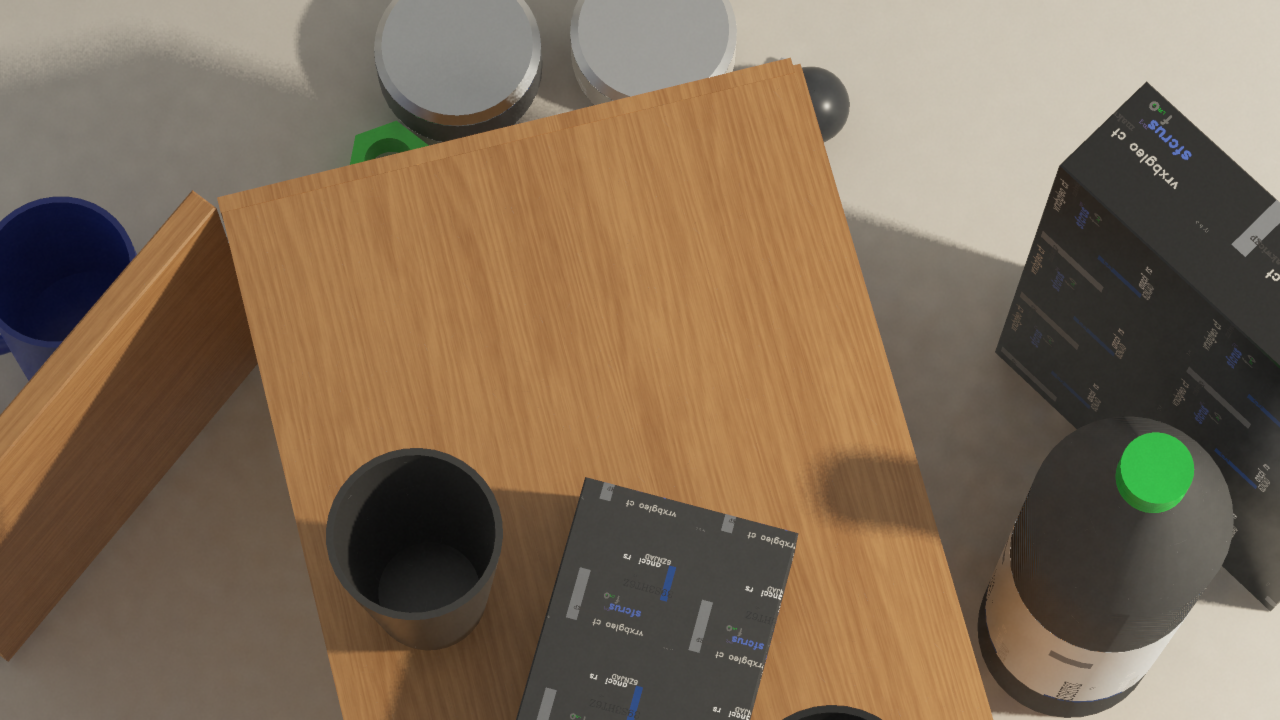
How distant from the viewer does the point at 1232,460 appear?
159.7 cm

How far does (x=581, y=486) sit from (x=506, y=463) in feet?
0.112

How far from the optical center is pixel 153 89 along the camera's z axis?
1797mm

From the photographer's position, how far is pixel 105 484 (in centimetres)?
166.0

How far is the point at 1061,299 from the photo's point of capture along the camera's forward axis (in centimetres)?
161.7

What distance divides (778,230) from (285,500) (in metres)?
0.334

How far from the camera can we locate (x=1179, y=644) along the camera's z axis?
5.623 feet

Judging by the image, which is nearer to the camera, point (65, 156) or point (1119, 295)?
point (1119, 295)

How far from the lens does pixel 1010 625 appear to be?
1.610 m

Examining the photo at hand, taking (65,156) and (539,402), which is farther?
(65,156)

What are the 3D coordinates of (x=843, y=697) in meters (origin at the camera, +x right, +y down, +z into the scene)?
(0.086, 0.143, 1.477)

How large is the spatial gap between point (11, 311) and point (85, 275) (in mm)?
53

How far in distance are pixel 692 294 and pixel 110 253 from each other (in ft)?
1.144

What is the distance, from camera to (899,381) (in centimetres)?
175.2

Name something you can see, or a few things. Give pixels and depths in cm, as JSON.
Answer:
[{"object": "can", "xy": [649, 44], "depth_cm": 176.7}]

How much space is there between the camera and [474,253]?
1.534m

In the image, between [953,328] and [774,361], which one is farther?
[953,328]

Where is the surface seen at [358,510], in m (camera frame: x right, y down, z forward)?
(-0.115, 0.061, 1.417)
